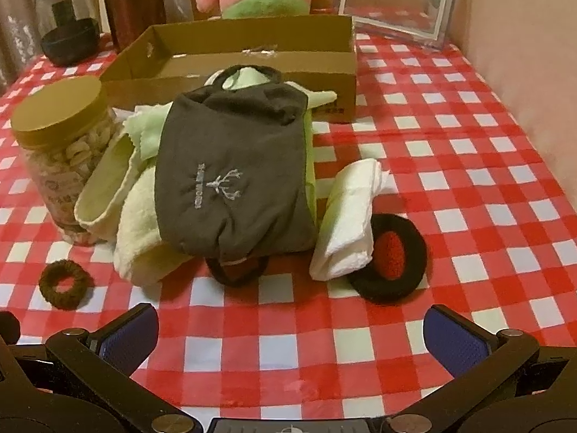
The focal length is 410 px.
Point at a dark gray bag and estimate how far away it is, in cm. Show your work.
Location: (233, 154)
Edges: (156, 181), (305, 170)
Apparent span = sqrt((305 - 156)^2 + (181 - 170)^2) = 149 px
Actual span: about 11.0 cm
Depth = focal length * actual span / apparent span = 410 * 11.0 / 149 = 30.3 cm
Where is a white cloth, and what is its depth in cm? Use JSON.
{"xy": [344, 242], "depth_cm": 28.7}
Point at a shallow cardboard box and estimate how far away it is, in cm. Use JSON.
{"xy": [172, 58], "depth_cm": 64.0}
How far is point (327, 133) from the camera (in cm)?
46.1
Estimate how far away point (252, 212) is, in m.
0.268
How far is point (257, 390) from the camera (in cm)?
25.9
